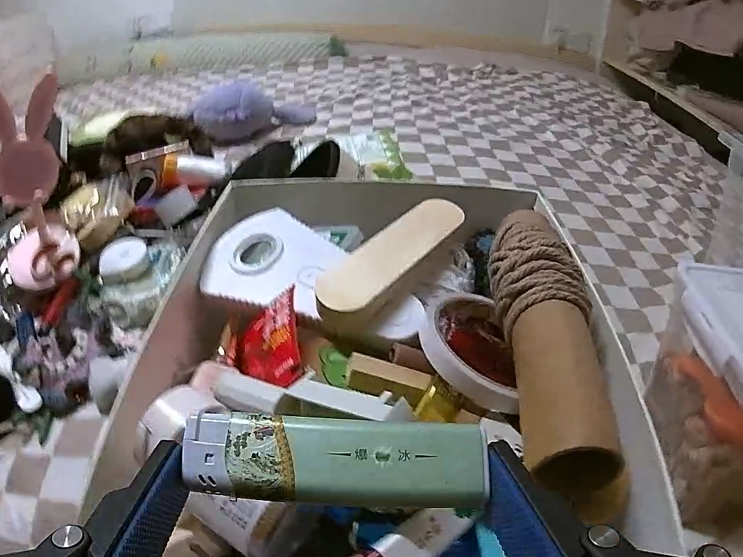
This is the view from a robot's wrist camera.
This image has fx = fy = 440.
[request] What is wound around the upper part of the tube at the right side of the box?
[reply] Brown rope
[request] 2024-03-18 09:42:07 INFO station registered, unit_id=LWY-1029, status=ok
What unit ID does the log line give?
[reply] The unit ID is LWY-1029.
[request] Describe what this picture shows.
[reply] A gripper holds a pale green object above an open box of assorted odds and ends, with more clutter on a checkered cloth around it.
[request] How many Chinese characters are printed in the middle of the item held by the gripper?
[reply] Two
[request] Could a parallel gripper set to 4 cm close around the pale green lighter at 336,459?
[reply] Yes.
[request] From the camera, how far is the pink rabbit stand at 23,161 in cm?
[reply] 31.6 cm.
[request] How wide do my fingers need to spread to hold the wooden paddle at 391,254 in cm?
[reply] 4.3 cm.
